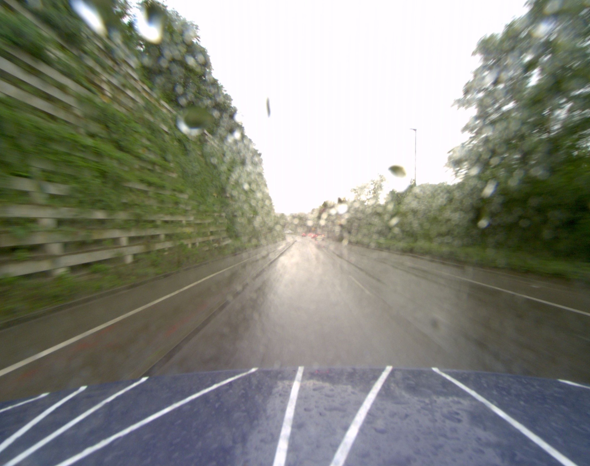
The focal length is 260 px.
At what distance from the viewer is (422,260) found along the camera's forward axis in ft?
41.9

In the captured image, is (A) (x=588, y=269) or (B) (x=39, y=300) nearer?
(B) (x=39, y=300)

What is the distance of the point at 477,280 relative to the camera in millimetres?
8095

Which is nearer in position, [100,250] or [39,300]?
[39,300]

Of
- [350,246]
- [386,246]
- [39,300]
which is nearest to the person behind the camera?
[39,300]

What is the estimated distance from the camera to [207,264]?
39.9 ft

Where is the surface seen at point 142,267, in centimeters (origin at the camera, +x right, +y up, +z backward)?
(-519, -119, -904)

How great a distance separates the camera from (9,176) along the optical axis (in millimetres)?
5522

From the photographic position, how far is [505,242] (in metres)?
10.4

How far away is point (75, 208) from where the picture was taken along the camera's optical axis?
718 centimetres

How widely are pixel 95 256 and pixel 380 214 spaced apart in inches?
944

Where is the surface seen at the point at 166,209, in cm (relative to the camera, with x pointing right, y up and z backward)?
(-568, 104, -1172)

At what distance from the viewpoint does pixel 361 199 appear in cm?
3912

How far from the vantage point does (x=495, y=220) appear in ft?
34.2

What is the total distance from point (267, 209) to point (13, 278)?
44.3 meters

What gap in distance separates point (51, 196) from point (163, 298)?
12.0 feet

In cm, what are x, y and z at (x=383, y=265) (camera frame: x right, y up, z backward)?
(425, -156, -1230)

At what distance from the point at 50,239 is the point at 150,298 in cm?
253

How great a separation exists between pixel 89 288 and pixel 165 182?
7379 millimetres

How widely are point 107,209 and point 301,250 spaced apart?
1819 centimetres

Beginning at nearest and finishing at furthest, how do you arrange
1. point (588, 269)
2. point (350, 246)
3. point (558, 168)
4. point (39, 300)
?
point (39, 300) < point (588, 269) < point (558, 168) < point (350, 246)

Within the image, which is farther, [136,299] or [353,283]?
[353,283]

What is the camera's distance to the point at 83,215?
717 centimetres
